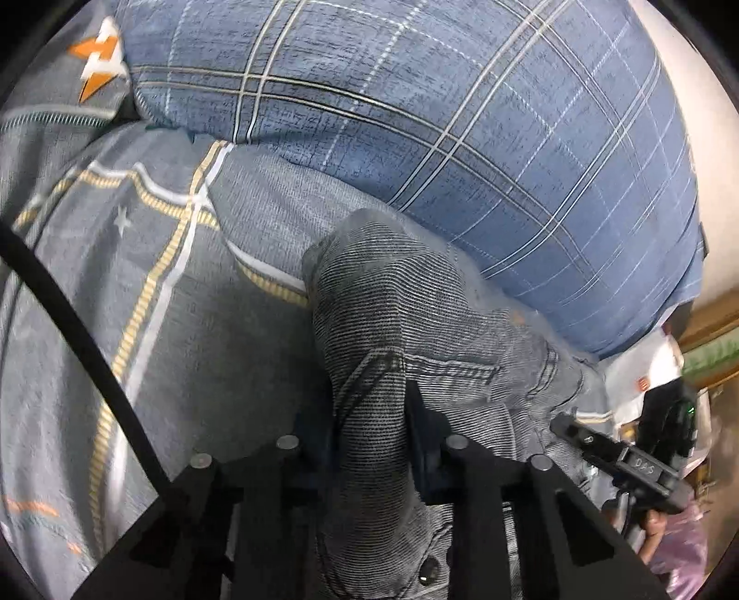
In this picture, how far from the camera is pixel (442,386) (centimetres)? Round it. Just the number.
12
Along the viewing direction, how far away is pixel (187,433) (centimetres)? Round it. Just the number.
10
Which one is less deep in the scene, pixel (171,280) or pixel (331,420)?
pixel (331,420)
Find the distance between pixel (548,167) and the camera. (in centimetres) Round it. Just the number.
20
